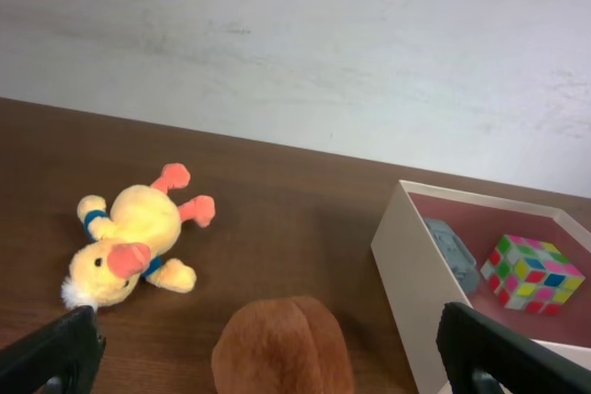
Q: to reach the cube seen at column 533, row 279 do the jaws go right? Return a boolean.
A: True
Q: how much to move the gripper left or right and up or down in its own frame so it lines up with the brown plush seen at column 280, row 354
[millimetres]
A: Right by 4 millimetres / down by 84 millimetres
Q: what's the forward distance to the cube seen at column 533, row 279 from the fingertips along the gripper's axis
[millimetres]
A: 205 millimetres
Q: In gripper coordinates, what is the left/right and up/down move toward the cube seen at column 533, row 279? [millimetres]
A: Right by 255 millimetres / down by 152 millimetres
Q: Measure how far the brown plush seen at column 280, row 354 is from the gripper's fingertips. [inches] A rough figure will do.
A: 4 inches
